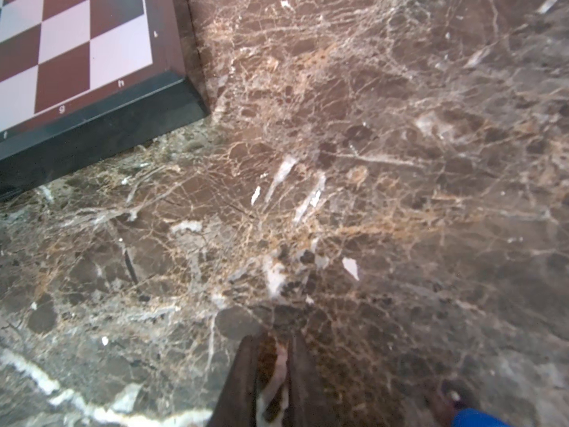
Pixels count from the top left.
sideways move needed to align with the chessboard seen at (46,38)? -> For the chessboard seen at (46,38): 4.9 in to the left.
What is the vertical displacement of the chessboard seen at (46,38) from the gripper axis in the gripper frame? -> 3.8 in up relative to the gripper axis.
How far in the gripper's pointing direction does the chessboard seen at (46,38) lie beyond the fingertips? -> 4.1 in in the pointing direction.
